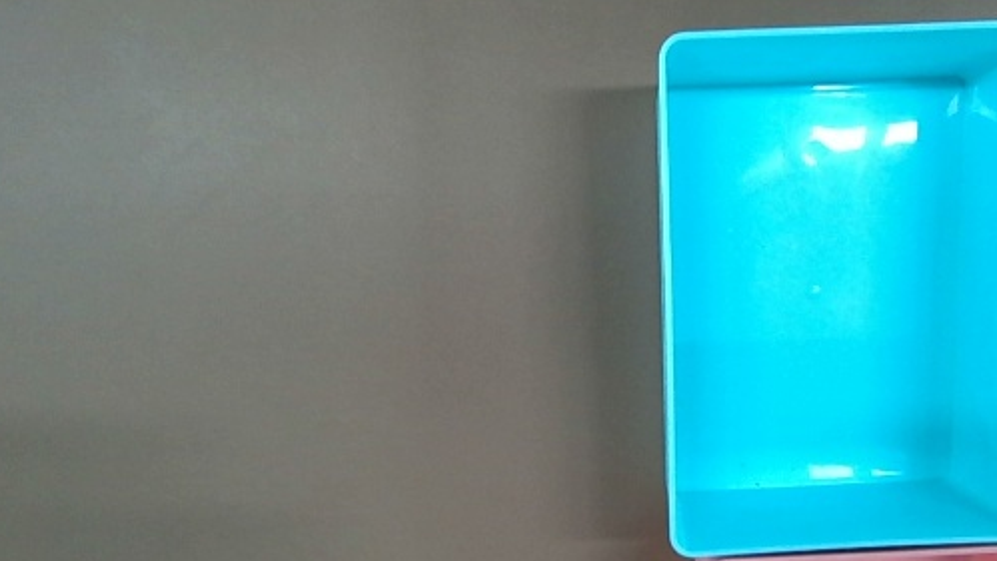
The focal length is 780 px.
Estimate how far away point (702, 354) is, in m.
0.57
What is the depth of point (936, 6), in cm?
53.7
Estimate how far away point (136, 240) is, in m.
0.56
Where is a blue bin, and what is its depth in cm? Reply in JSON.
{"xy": [864, 176], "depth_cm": 55.5}
